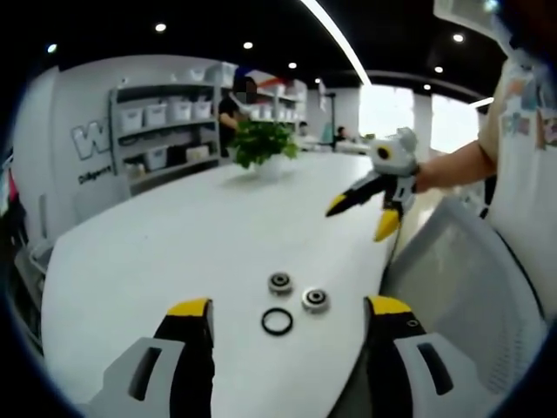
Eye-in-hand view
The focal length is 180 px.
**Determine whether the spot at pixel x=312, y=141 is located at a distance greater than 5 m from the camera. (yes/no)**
No.

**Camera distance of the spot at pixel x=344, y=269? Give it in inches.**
13

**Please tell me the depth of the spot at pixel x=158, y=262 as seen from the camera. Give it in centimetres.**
35

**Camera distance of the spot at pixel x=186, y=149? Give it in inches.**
82

